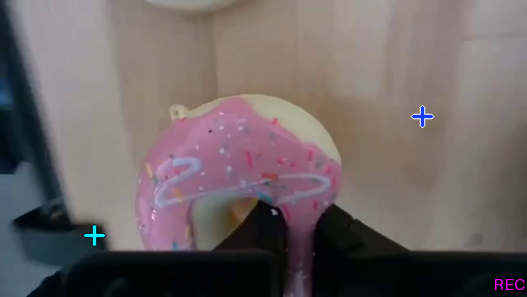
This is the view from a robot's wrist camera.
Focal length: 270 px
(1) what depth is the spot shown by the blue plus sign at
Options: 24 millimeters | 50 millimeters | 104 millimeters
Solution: 104 millimeters
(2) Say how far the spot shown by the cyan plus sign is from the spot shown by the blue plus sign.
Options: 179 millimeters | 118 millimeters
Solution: 179 millimeters
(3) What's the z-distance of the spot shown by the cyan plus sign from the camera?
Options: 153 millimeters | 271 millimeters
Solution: 153 millimeters
